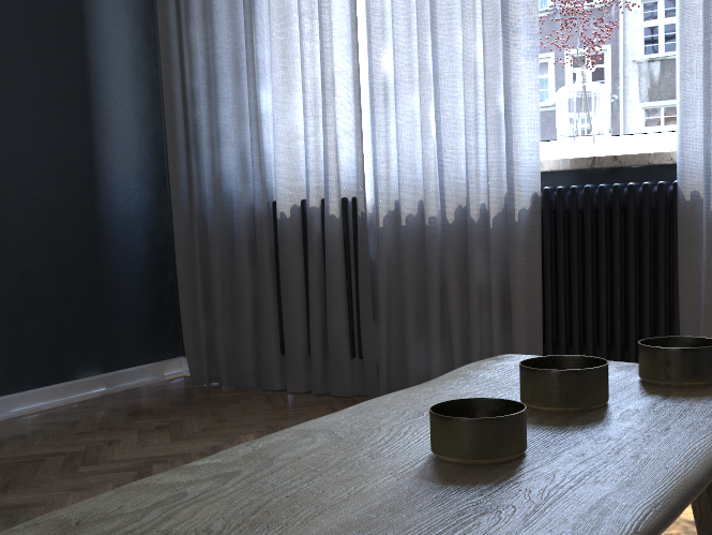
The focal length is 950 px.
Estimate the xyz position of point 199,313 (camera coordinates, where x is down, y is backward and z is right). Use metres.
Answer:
(0.19, -3.90, -0.64)

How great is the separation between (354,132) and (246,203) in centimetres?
56

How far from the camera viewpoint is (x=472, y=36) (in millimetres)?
3102

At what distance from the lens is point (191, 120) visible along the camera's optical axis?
12.7 ft

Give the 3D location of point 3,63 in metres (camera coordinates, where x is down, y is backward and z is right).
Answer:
(-0.73, -3.51, -1.27)

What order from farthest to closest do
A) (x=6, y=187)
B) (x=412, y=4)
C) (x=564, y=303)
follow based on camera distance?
(x=6, y=187) > (x=412, y=4) > (x=564, y=303)

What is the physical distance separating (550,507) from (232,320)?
3427 mm

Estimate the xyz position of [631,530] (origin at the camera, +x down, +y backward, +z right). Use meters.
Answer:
(0.13, -0.46, 0.14)

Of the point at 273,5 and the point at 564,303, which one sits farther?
the point at 273,5

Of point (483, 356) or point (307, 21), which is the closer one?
point (483, 356)

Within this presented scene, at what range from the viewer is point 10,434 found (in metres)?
3.18

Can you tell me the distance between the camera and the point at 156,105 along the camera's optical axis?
4.14 metres

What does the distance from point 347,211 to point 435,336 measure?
1.93ft

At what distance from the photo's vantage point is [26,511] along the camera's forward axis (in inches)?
91.3

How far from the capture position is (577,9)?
127 inches

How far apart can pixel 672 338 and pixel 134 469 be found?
2.09 m

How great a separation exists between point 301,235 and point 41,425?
1.16 meters

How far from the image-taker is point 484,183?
3.15 meters

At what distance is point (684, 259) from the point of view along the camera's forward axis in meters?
2.82

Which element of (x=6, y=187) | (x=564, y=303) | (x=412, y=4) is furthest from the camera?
(x=6, y=187)

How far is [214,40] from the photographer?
379 cm

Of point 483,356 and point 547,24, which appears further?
point 547,24

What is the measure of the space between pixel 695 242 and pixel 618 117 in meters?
0.67
